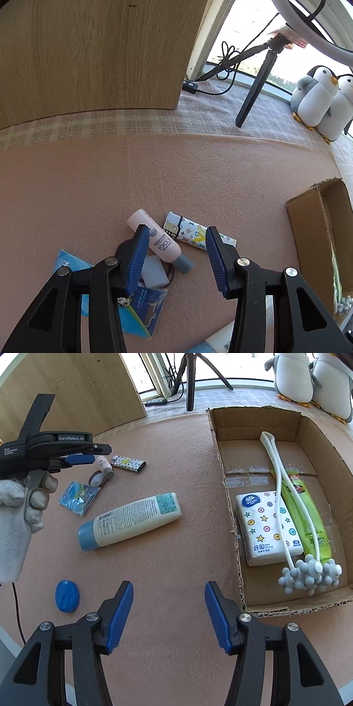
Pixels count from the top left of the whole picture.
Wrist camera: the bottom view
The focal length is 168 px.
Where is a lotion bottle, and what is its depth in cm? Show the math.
Pixel: (129, 521)
Edge pixels: (122, 505), (134, 537)
Apparent size = sqrt((134 - 122)**2 + (537 - 505)**2) = 34 px
Real size ~ 4.3 cm
Depth = focal length * real size / apparent size = 168 * 4.3 / 34 = 21.2 cm
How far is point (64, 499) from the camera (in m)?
0.294
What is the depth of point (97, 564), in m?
0.218
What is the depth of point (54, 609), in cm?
21.7
